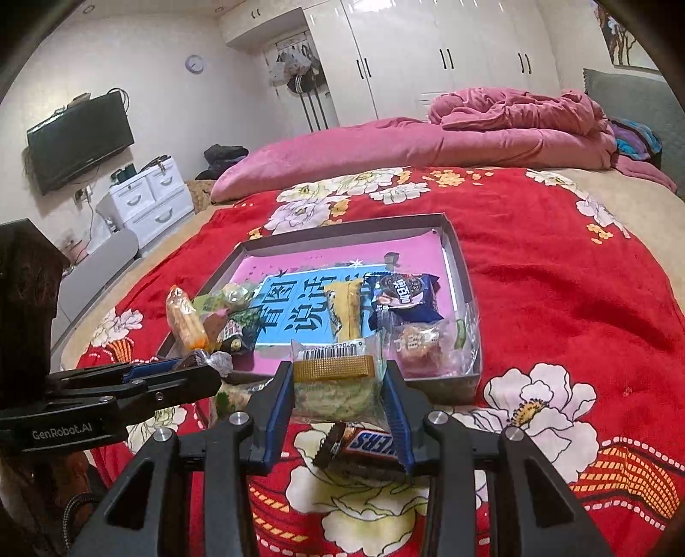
the spot at pixel x=275, y=91 distance from viewpoint	2.6 meters
the spot at pixel x=206, y=168 distance from viewpoint	2.0 meters
the spot at pixel x=223, y=145 distance from viewpoint	2.1 meters
the spot at pixel x=176, y=118 distance from viewpoint	1.5 meters
the spot at pixel x=291, y=306 distance from viewpoint	0.3 meters
the spot at pixel x=498, y=313 distance from viewpoint	0.2 meters
the spot at pixel x=379, y=199 depth from viewpoint	0.4 meters
